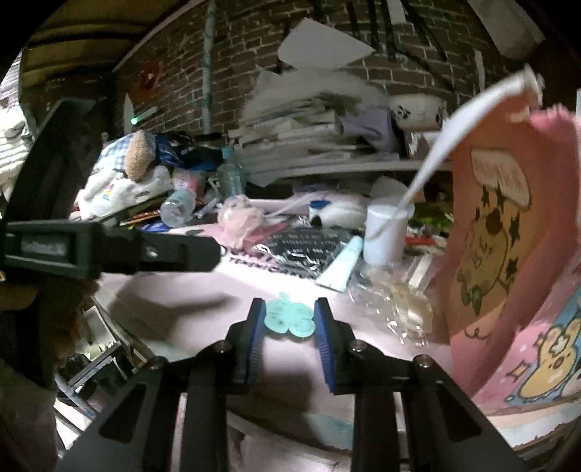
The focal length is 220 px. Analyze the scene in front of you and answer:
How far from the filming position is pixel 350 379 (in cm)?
6.2

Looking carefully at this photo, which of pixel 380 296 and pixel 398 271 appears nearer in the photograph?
pixel 380 296

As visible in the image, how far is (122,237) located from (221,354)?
0.058 m

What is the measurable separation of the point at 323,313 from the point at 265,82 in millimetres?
690

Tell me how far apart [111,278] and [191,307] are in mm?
135

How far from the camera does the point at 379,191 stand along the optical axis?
1.094 ft

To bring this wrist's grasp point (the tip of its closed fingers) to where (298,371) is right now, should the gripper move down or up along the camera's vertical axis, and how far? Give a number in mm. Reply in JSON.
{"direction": "down", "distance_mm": 31}

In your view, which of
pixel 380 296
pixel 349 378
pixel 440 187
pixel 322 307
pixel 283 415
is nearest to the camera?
pixel 349 378

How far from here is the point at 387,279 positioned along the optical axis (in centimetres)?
16.4

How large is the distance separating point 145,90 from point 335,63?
1101mm

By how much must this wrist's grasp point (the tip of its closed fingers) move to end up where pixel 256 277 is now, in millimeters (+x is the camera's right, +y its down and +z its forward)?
(-31, -8, 64)

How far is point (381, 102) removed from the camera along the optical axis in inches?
15.52

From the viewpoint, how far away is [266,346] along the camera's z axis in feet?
0.406

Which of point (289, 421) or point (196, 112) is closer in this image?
point (289, 421)

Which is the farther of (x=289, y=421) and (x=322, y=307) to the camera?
(x=322, y=307)

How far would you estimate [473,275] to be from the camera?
0.314 ft

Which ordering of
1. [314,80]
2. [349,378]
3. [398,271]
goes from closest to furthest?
1. [349,378]
2. [398,271]
3. [314,80]

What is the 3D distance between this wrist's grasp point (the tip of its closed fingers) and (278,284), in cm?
5.5

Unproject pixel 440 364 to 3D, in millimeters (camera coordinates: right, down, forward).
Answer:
(86, 68, 93)

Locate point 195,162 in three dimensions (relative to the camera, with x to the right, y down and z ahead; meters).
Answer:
(-0.184, -0.162, 0.381)

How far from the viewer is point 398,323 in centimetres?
12.6

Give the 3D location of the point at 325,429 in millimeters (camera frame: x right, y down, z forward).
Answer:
(16, 83, 74)

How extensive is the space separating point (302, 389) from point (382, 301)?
0.086 metres

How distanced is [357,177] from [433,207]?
0.148 meters

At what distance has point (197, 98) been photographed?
758 mm

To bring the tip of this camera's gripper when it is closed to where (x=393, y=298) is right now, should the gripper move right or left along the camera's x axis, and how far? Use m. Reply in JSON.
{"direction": "right", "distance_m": 0.070}

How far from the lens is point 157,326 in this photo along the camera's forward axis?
5.34 inches
